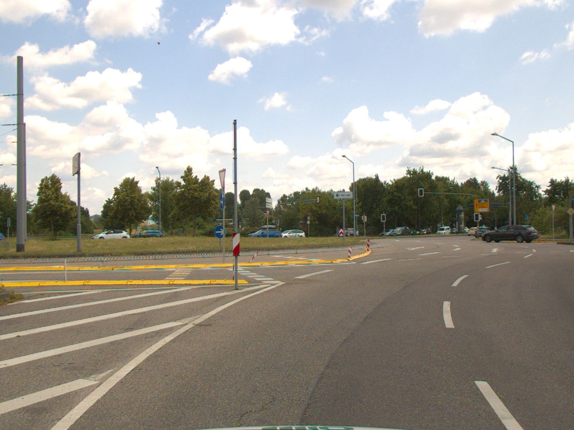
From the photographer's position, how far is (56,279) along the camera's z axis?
15332 millimetres

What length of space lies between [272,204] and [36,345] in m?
64.0

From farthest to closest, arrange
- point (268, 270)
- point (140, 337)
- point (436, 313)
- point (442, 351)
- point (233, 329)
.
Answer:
1. point (268, 270)
2. point (436, 313)
3. point (233, 329)
4. point (140, 337)
5. point (442, 351)

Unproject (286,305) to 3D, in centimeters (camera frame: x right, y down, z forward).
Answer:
(0, 161, 1089)

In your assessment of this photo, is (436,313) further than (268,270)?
No

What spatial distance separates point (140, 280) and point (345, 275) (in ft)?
18.8

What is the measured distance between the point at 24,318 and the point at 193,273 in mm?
7898

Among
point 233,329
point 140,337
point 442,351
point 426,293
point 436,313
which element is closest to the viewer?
point 442,351

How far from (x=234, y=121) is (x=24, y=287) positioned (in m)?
6.12

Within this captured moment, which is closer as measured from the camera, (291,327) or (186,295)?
(291,327)

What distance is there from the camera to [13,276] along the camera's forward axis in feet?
53.9

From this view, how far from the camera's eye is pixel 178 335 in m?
7.92

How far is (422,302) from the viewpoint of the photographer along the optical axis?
1139cm

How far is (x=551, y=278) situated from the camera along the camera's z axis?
1623cm

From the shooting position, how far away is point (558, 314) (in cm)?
1010

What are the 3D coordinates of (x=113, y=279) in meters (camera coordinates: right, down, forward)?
(-4.59, 1.63, 15.22)

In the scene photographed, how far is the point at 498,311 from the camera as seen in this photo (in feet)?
34.2

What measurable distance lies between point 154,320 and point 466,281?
967 centimetres

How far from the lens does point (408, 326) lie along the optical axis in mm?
8798

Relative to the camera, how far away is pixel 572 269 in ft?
62.1

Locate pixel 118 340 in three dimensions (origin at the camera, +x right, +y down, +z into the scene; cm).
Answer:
(-221, 156, 755)

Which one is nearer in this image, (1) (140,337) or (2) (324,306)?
(1) (140,337)

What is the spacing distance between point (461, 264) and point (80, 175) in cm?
1569
